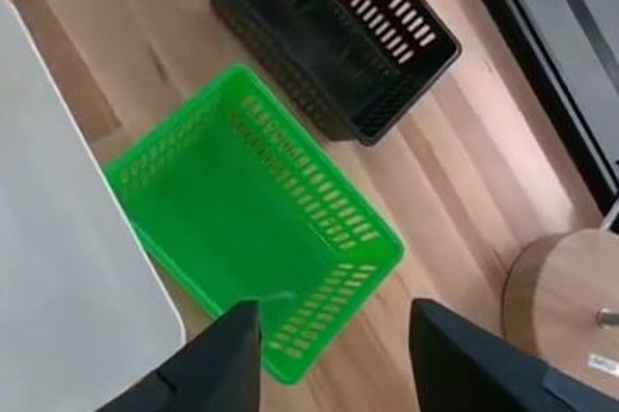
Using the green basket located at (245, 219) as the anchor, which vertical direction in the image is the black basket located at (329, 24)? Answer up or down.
up
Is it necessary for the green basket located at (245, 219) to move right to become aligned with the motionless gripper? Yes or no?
yes
